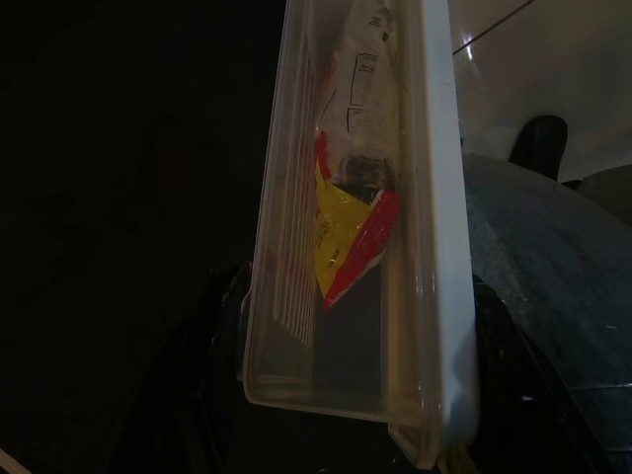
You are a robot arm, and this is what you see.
When you look at this picture and think about how far things are from the camera, which would you say is nearer, point (344, 285) or point (529, 357)? Answer in a sentence.
Between point (529, 357) and point (344, 285), the nearer to the camera turns out to be point (529, 357).
whether point (567, 397) is farther from the viewer than point (417, 196)
(yes/no)
no
What depth would a depth sensor at the camera report for point (431, 108) (millimeters)? Answer in a sentence.
Seen from the camera, point (431, 108) lies at a depth of 106 millimetres.
